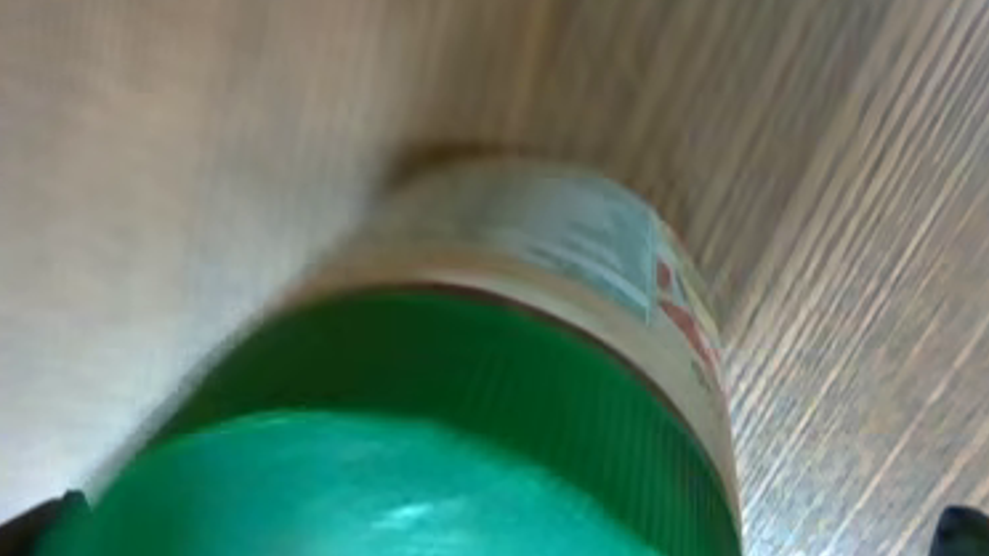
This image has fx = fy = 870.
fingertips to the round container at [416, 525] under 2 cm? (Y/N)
N
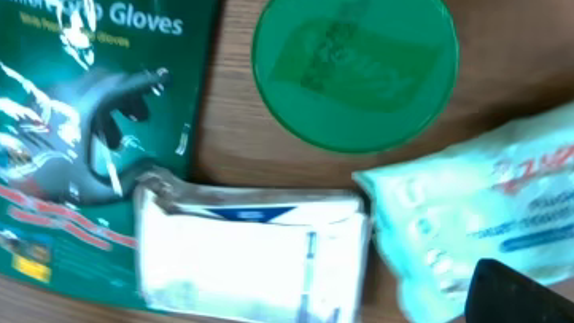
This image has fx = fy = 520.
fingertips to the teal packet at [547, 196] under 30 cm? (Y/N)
Y
